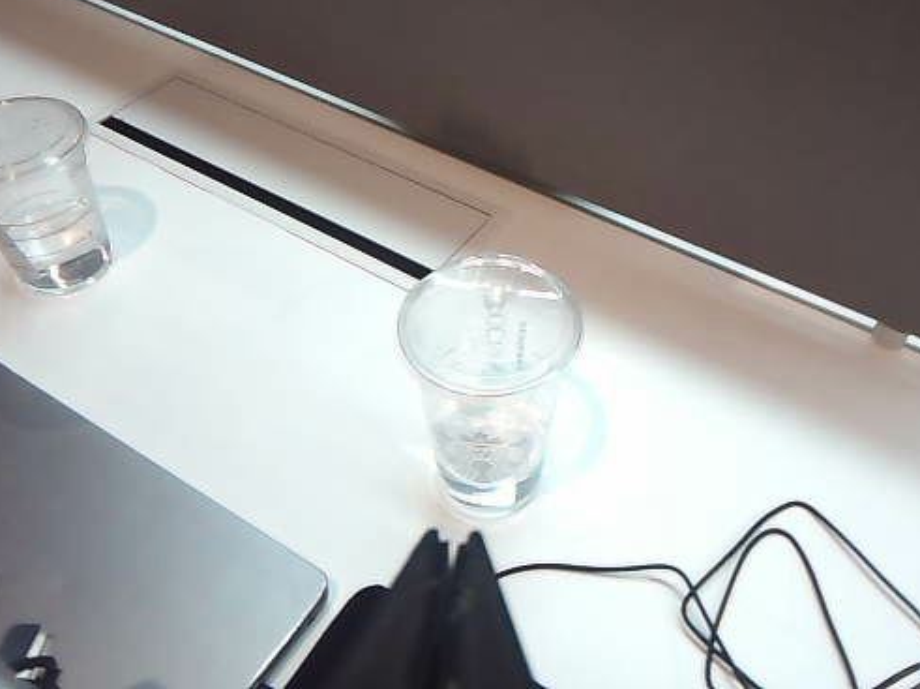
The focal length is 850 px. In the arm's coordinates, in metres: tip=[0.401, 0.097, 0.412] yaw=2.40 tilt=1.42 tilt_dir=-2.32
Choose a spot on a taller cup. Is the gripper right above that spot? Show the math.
Taller cup: pixel (491, 324)
Going straight down, the gripper lands: below the image
Offset right in the image ≈ -0.004 m
Offset up in the image ≈ 0.258 m
Image right, in the arm's axes = (cos(yaw), sin(yaw)) = (cos(2.40), sin(2.40)) = (-0.737, 0.675)
Image up, in the arm's axes = (-sin(yaw), cos(yaw)) = (-0.675, -0.737)
Move = offset right × image right + offset up × image up = -0.004 × (-0.737, 0.675) + 0.258 × (-0.675, -0.737) = (-0.171, -0.193) m
Goal = tip + move = (0.401, 0.097) + (-0.171, -0.193) = (0.230, -0.096) m
Length of the move = √((-0.171)² + (-0.193)²) = 0.258 m
Lined up (within 0.02 m)? 0.258 ≥ 0.02, so no
